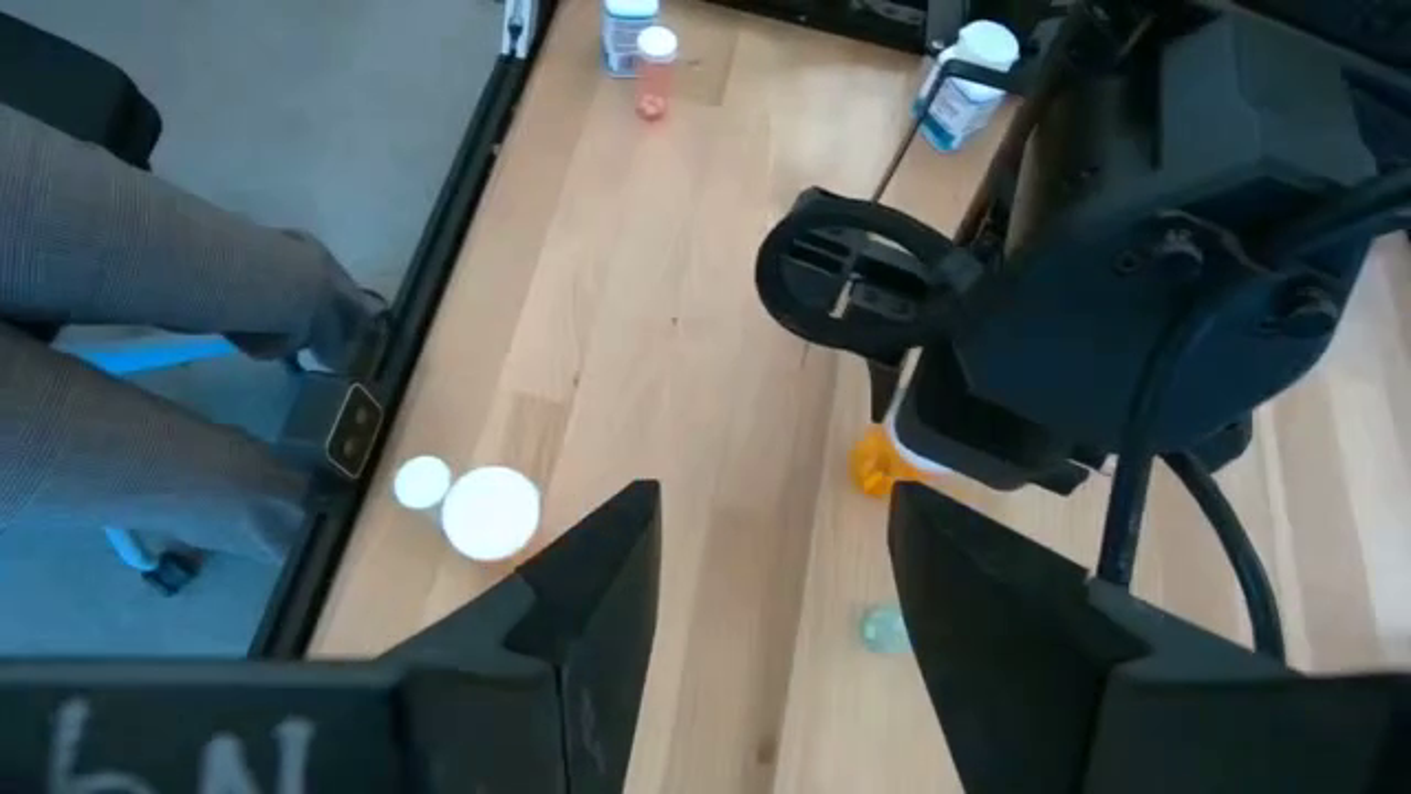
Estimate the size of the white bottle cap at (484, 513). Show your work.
True span: about 4.5 cm
Edges: (442, 513), (539, 513)
Apparent span = 539 - 442 = 97 px
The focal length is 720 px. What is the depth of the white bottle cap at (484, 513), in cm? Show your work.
Distance from the camera = focal length * true span / apparent span = 720 * 4.5 / 97 = 33.4 cm
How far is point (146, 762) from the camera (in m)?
0.036
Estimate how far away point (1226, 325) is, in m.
0.138
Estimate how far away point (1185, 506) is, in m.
0.464
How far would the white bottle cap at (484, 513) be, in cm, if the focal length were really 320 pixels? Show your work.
Distance from the camera = focal length * true span / apparent span = 320 * 4.5 / 97 = 14.8 cm
